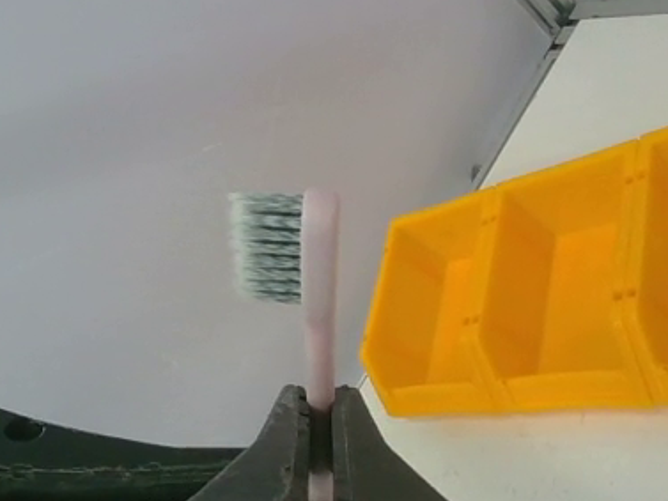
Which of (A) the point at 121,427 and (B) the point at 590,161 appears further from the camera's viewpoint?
(A) the point at 121,427

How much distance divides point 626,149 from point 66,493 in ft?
1.452

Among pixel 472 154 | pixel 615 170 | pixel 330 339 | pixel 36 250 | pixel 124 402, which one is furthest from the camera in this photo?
pixel 472 154

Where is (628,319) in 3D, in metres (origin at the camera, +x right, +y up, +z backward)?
(0.180, -0.043, -0.418)

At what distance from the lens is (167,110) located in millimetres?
624

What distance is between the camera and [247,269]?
11.6cm

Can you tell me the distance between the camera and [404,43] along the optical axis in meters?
0.719

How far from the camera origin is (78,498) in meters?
0.150

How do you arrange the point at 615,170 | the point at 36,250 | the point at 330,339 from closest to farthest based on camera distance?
the point at 330,339 → the point at 615,170 → the point at 36,250

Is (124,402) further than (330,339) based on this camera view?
Yes

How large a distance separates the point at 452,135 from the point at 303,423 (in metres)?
0.689

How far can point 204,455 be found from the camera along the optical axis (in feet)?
0.518

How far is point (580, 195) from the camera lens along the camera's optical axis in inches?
21.08

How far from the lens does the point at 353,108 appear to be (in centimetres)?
71.0

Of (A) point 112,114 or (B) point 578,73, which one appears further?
(B) point 578,73

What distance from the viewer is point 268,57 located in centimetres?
65.6

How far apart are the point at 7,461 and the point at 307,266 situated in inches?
3.81

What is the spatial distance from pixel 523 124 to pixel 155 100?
358 millimetres

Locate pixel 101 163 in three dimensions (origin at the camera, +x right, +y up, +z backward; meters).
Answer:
(-0.202, 0.074, -0.607)

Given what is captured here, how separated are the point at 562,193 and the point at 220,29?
0.328m

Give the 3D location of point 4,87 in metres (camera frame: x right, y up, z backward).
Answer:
(-0.262, 0.128, -0.558)

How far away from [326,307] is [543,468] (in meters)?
0.438

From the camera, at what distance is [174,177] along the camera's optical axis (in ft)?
2.098
